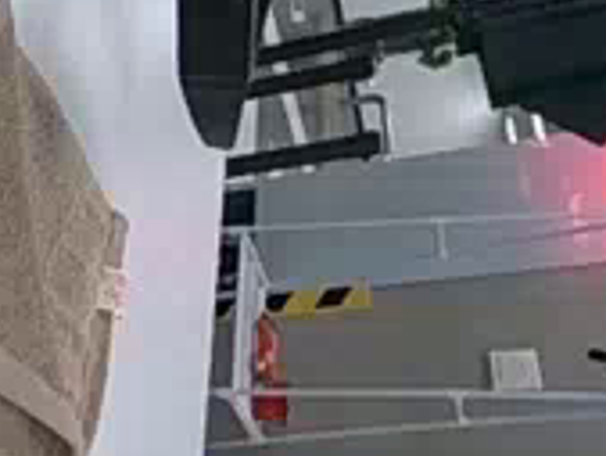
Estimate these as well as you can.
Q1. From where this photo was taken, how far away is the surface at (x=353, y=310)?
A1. 8.2 feet

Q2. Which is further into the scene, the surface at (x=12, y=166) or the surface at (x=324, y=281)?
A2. the surface at (x=324, y=281)

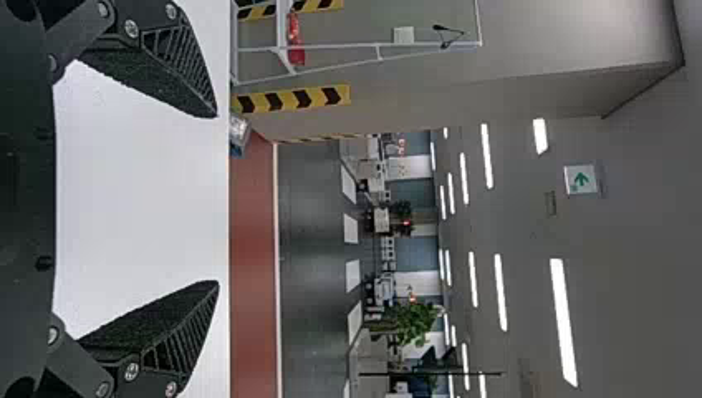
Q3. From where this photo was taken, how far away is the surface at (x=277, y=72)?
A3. 7.5 feet

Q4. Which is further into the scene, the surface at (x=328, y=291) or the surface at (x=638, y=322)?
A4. the surface at (x=328, y=291)

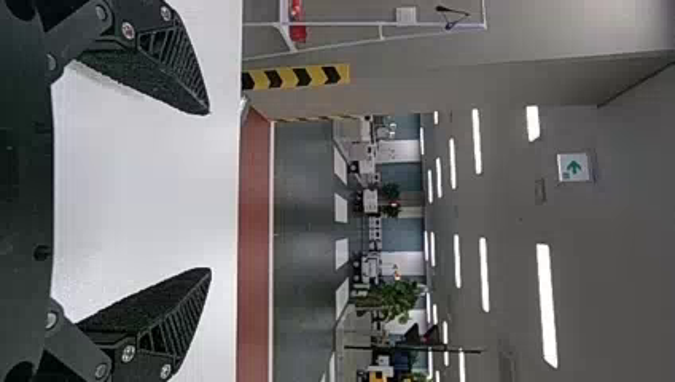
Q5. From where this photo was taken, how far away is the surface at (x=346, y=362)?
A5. 22.9 feet

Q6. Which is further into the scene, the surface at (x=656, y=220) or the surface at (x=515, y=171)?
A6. the surface at (x=515, y=171)

